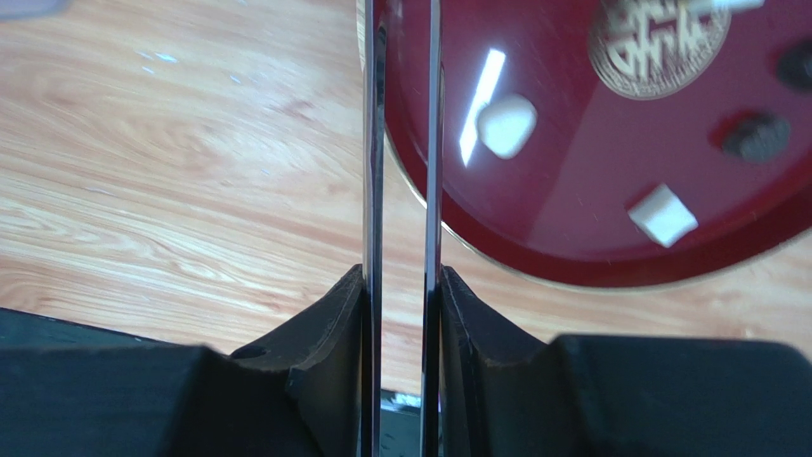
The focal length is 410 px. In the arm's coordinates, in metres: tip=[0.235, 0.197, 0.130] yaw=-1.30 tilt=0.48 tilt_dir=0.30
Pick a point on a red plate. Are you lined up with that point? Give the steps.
Red plate: at (572, 181)
Where the gripper would land: (403, 181)
Error right in the picture ≈ 0.104 m
Error up in the picture ≈ 0.000 m
Picture right, in the arm's axes = (cos(yaw), sin(yaw)) = (cos(-1.30), sin(-1.30)) = (0.267, -0.964)
Picture up, in the arm's axes = (-sin(yaw), cos(yaw)) = (0.964, 0.267)
Move = error right * picture right + error up * picture up = 0.104 * (0.267, -0.964) + 0.000 * (0.964, 0.267) = (0.028, -0.100) m
Goal = tip + move = (0.235, 0.197) + (0.028, -0.100) = (0.263, 0.097) m
Length of the move = sqrt(0.028^2 + (-0.100)^2) = 0.104 m
Lined up (within 0.02 m)? 0.104 >= 0.02, so no
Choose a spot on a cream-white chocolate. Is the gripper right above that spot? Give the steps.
Cream-white chocolate: at (507, 125)
Where the gripper would land: (403, 181)
Error right in the picture ≈ 0.057 m
Error up in the picture ≈ 0.037 m
Picture right, in the arm's axes = (cos(yaw), sin(yaw)) = (cos(-1.30), sin(-1.30)) = (0.267, -0.964)
Picture up, in the arm's axes = (-sin(yaw), cos(yaw)) = (0.964, 0.267)
Move = error right * picture right + error up * picture up = 0.057 * (0.267, -0.964) + 0.037 * (0.964, 0.267) = (0.051, -0.045) m
Goal = tip + move = (0.235, 0.197) + (0.051, -0.045) = (0.286, 0.152) m
Length of the move = sqrt(0.051^2 + (-0.045)^2) = 0.068 m
Lined up (within 0.02 m)? 0.068 >= 0.02, so no
